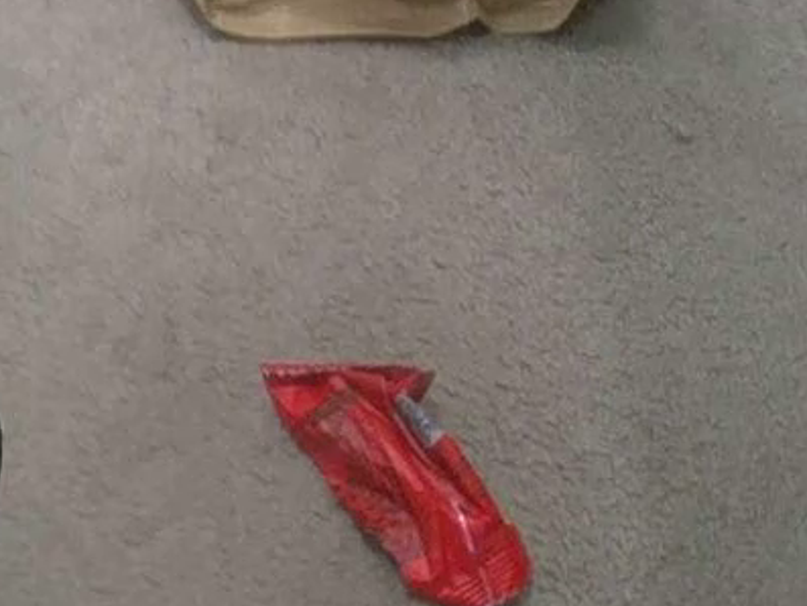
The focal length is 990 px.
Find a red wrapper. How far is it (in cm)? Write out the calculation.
Position in the image: (395, 470)
Edge pixels: (345, 506), (459, 444)
Size in the image = √((459 − 345)² + (506 − 444)²) = 130 px
Actual size ≈ 3.2 cm
Distance from the camera = focal length × actual size ÷ size in the image = 990 × 3.2 ÷ 130 = 24.4 cm
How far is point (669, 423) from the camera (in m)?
0.289
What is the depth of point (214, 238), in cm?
29.0
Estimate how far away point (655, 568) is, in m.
0.266
